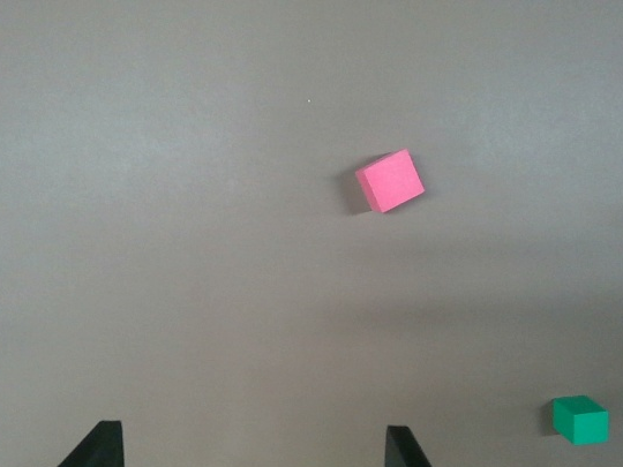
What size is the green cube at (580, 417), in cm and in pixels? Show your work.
Actual size ≈ 7.1 cm
Endpoints: (580, 396), (580, 444)
Size in pixels = 444 - 396 = 48 px
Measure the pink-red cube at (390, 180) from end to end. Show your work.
Actual size ≈ 7.0 cm
Endpoints: (364, 194), (415, 169)
Size in pixels = √((415 - 364)² + (194 - 169)²) = 57 px
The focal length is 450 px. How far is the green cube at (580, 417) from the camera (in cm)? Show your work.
Distance from the camera = focal length × actual size / size in pixels = 450 × 7.1 / 48 = 66.6 cm
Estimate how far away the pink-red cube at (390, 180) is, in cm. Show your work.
Distance from the camera = focal length × actual size / size in pixels = 450 × 7.0 / 57 = 55.3 cm
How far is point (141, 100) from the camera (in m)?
0.590
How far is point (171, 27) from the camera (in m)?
0.572
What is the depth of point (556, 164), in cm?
61.0
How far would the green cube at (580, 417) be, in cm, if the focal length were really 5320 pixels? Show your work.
Distance from the camera = focal length × actual size / size in pixels = 5320 × 7.1 / 48 = 786.9 cm
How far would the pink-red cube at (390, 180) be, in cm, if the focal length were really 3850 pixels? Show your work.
Distance from the camera = focal length × actual size / size in pixels = 3850 × 7.0 / 57 = 472.8 cm
